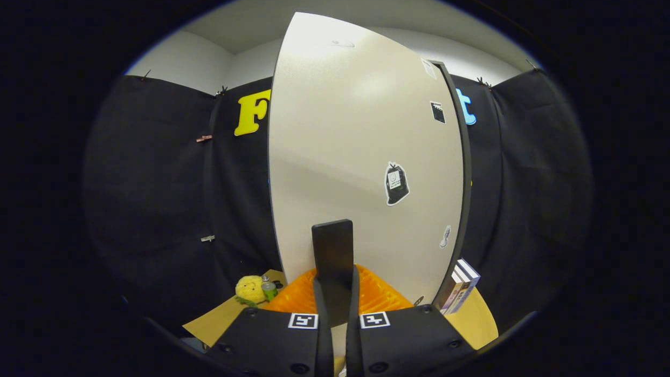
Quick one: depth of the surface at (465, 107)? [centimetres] 64.2
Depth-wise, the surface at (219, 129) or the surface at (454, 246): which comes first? surface at (454, 246)
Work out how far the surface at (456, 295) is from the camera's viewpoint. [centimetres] 35.6
